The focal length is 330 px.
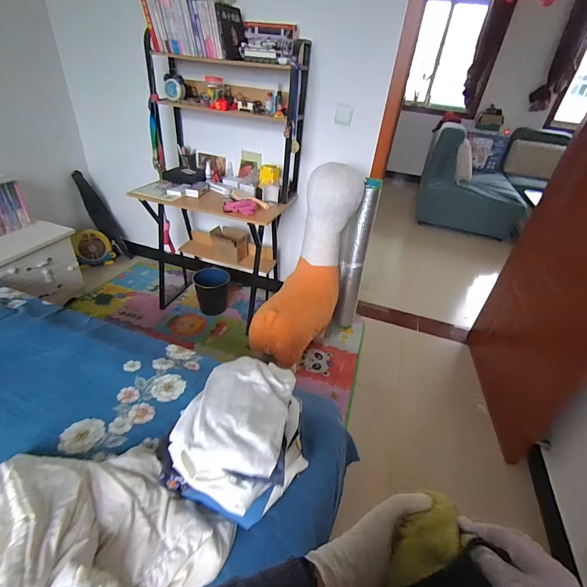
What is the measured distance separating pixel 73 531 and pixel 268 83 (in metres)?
1.742

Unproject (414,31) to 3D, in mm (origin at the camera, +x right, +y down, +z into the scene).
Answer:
(499, -1085, 1367)

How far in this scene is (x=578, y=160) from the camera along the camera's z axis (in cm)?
133.4

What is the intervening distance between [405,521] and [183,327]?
165.6 cm

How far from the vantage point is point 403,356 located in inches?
79.28

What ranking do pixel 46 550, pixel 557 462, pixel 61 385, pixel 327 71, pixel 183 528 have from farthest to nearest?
pixel 327 71, pixel 557 462, pixel 61 385, pixel 183 528, pixel 46 550

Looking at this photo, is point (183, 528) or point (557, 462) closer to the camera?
point (183, 528)

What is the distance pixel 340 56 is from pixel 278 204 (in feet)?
2.313

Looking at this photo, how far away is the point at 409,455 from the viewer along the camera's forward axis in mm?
1374

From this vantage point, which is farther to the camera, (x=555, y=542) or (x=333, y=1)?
(x=333, y=1)

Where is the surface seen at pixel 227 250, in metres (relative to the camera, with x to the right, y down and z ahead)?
(-0.409, -0.267, 2.049)

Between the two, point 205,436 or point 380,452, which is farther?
point 380,452

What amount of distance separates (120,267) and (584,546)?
272.1 centimetres

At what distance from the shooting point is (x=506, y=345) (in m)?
1.663

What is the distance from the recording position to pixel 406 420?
5.270 ft

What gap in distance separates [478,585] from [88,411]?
1.183 meters

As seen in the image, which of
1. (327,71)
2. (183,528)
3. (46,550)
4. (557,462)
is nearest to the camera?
(46,550)

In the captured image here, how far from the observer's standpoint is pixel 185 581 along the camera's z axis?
2.187 feet

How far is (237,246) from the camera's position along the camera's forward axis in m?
1.931

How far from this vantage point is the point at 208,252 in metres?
2.206

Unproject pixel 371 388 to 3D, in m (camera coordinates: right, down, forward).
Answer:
(0.397, 0.483, 1.685)

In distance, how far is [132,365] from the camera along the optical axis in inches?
43.77

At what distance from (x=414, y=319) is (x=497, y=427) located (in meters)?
0.776
